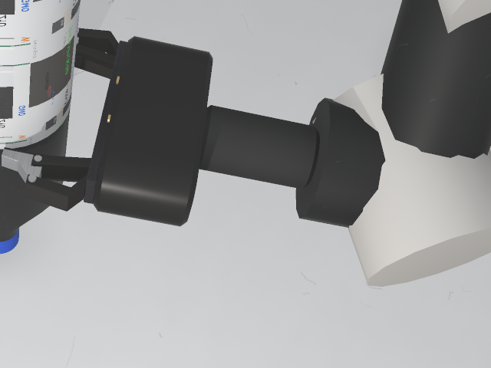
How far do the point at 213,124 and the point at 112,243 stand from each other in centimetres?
18.8

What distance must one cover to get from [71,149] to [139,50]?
177 mm

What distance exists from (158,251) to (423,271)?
21.5 centimetres

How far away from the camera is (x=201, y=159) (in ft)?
1.750

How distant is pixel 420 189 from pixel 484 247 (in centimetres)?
7.8

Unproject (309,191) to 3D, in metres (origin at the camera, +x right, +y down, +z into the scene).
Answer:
(0.041, 0.005, 0.544)

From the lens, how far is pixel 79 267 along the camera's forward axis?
0.664 m

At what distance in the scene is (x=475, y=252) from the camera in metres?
0.564

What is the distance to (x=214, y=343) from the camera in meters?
0.651

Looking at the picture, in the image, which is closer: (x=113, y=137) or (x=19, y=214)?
(x=113, y=137)

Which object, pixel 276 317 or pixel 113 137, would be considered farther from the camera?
pixel 276 317

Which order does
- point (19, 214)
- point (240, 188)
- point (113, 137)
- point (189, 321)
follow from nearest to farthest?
point (113, 137) < point (19, 214) < point (189, 321) < point (240, 188)

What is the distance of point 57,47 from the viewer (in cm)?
46.6

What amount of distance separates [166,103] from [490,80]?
0.195 m

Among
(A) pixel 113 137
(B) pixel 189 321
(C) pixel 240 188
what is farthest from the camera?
(C) pixel 240 188

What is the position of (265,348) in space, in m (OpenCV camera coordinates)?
(0.016, 0.126, 0.653)

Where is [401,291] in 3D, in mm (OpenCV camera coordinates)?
(124, 86, 677)

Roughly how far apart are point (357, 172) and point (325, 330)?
0.186m

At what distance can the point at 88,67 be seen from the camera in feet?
1.863

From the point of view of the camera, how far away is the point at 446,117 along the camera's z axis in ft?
1.663

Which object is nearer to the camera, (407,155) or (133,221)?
(407,155)

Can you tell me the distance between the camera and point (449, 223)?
1.644 feet

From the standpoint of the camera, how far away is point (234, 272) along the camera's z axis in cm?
67.2
